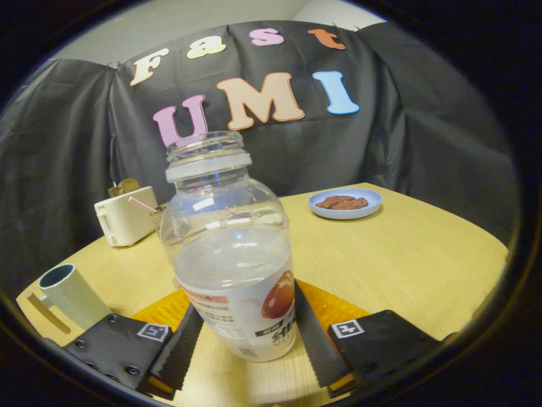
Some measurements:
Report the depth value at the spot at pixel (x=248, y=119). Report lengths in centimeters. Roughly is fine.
72 centimetres

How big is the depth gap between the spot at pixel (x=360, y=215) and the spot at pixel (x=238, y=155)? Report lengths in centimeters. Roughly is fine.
29 centimetres

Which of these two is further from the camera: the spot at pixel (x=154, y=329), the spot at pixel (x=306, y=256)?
the spot at pixel (x=306, y=256)

